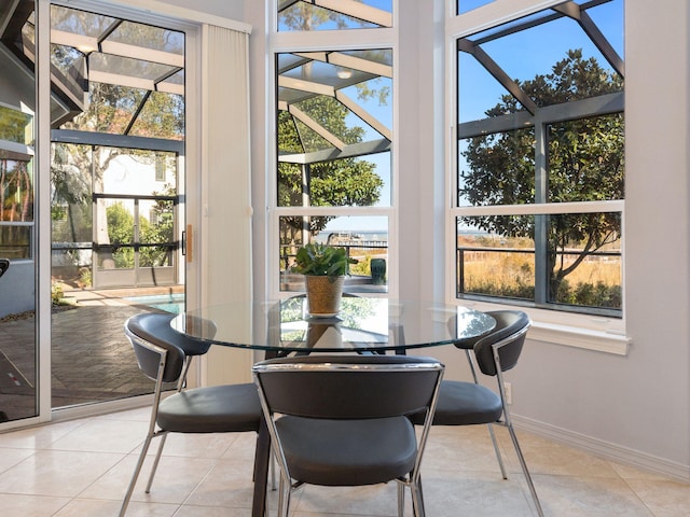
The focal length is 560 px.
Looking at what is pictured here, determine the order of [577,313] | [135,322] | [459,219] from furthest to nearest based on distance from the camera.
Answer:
1. [459,219]
2. [577,313]
3. [135,322]

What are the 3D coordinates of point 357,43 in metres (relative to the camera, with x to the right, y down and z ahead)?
(0.09, -1.49, 3.89)

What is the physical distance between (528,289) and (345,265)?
147cm

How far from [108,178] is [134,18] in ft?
3.48

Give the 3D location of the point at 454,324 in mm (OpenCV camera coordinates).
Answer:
(442, 268, 2266)

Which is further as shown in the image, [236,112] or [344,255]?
[236,112]

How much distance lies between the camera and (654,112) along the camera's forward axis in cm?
265

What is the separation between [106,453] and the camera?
115 inches

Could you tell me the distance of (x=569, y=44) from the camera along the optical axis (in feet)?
10.3

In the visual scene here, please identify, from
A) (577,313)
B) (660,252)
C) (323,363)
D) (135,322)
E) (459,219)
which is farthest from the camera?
(459,219)

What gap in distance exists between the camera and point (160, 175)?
3820mm

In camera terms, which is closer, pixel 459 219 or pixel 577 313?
pixel 577 313

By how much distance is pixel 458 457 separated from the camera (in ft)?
9.53

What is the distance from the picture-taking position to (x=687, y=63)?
2.53m

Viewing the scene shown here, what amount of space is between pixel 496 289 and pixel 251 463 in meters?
1.82

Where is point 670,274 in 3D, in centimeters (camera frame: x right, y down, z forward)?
(151, 7, 262)

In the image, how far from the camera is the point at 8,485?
2.56m

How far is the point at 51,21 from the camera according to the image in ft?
11.2

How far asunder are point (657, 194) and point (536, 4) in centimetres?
135

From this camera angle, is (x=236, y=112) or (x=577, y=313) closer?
(x=577, y=313)

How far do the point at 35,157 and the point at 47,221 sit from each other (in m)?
0.38

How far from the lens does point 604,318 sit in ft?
10.0

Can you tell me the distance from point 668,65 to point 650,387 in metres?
1.52
